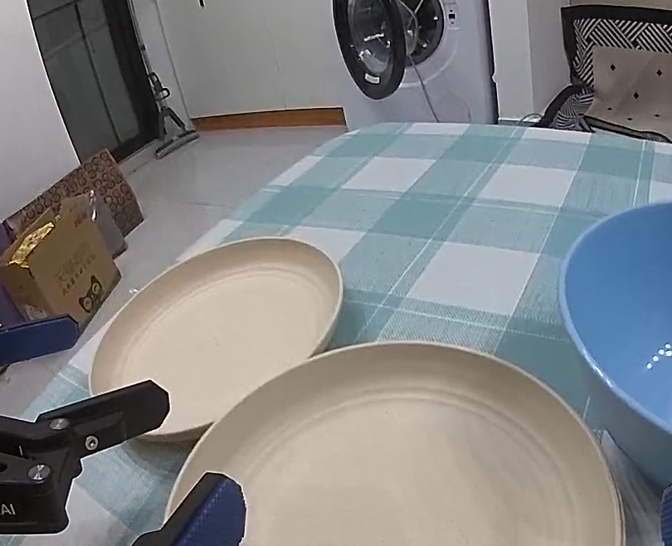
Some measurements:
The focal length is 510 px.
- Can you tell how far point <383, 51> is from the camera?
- roughly 163.7 cm
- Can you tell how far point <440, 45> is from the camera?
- roughly 157.0 cm
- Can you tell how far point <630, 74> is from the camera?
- roughly 168.3 cm
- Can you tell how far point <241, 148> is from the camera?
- roughly 230.6 cm
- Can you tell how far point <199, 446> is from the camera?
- roughly 24.0 cm
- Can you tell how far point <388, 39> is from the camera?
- roughly 147.7 cm
